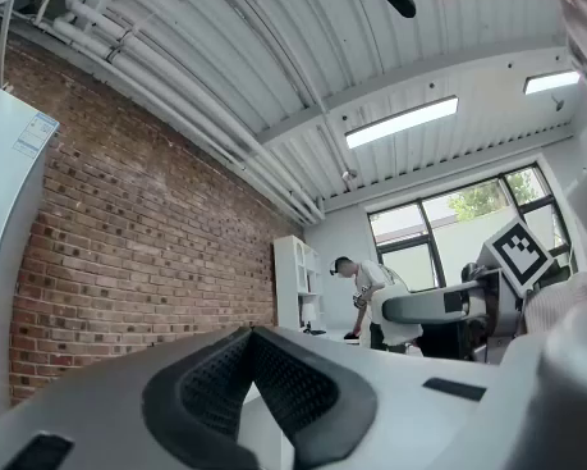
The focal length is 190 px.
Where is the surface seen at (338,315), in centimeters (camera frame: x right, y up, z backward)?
(70.4, -120.3, -286.1)

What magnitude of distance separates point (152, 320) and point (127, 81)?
158.5cm

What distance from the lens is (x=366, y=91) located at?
1.561 m

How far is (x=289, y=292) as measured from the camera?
2020mm

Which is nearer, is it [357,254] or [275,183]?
[275,183]

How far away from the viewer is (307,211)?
3.006 meters

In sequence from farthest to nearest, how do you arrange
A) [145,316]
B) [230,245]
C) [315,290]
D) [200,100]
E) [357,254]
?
1. [357,254]
2. [315,290]
3. [230,245]
4. [200,100]
5. [145,316]

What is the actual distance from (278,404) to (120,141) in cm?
151.7

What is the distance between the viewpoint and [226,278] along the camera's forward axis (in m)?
1.541

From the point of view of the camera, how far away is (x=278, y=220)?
105.49 inches

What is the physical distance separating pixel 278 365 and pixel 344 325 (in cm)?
308.6

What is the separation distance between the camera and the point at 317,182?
9.812 feet

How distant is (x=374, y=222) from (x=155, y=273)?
337.8 cm

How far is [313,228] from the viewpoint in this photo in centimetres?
344.3

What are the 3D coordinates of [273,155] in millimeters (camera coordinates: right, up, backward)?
(-222, 962, -2253)

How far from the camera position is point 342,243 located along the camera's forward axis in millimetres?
3214

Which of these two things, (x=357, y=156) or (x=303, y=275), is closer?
(x=303, y=275)

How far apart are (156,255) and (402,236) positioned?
3472mm

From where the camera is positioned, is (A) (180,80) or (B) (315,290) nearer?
(A) (180,80)

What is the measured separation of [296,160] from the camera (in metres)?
2.458

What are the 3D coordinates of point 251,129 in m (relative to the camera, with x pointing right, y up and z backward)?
(-0.414, 1.136, -1.906)

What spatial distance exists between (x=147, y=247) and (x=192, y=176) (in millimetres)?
741

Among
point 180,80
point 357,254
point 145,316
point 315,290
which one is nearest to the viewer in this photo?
point 145,316
